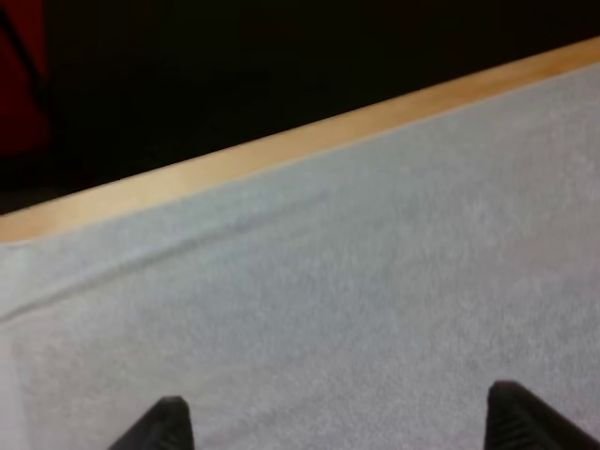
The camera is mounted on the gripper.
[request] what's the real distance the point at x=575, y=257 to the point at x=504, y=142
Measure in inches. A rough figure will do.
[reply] 6
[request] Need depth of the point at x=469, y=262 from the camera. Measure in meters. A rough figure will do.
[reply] 0.49
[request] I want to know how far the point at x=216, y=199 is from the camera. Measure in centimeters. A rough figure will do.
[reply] 54
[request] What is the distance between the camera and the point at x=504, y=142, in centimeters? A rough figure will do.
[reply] 58
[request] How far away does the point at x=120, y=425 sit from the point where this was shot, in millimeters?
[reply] 427
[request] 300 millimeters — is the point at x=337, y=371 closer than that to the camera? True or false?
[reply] False.
